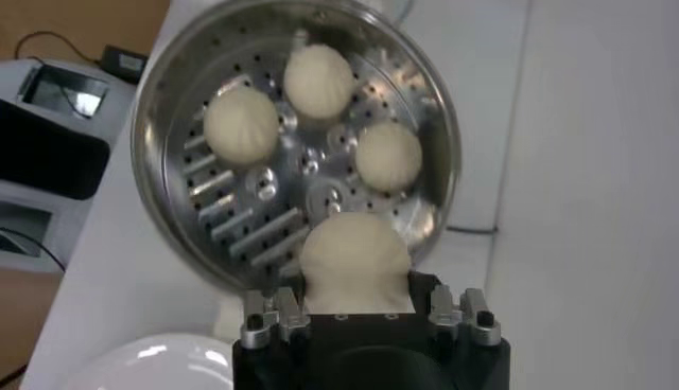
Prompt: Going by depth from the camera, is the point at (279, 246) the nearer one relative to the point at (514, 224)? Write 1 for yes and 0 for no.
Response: 1

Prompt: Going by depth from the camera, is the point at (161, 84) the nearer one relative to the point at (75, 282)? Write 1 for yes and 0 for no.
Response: 1

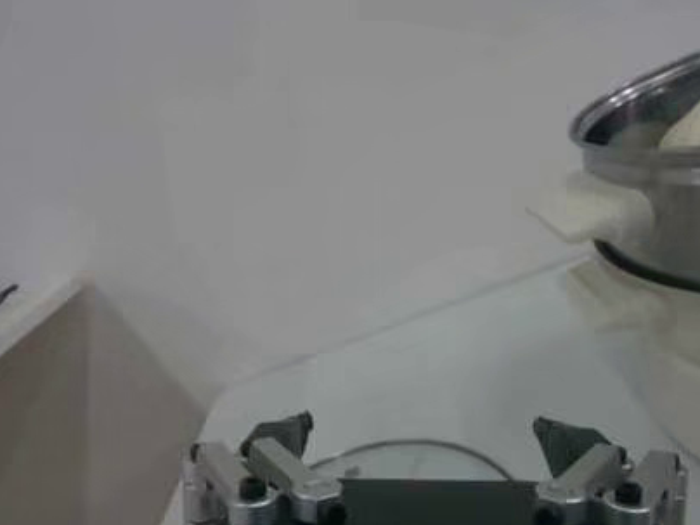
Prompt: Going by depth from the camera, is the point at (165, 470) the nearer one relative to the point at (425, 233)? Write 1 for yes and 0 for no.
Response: 0

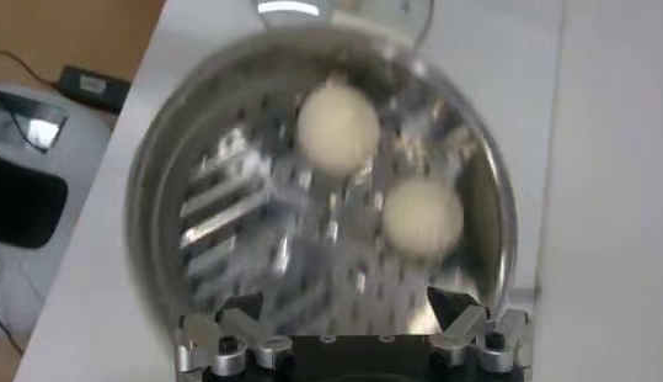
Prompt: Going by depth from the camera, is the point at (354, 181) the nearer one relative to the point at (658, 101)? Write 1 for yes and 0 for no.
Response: 1

